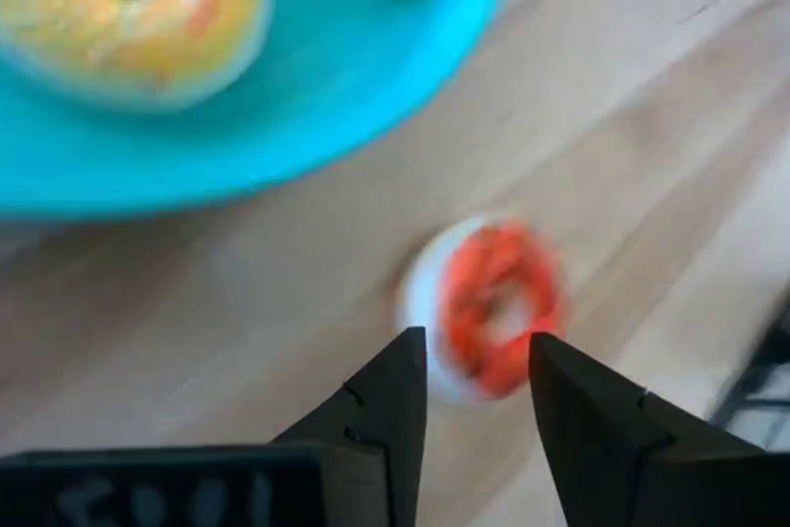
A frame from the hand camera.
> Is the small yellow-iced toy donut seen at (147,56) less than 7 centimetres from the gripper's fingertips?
No.
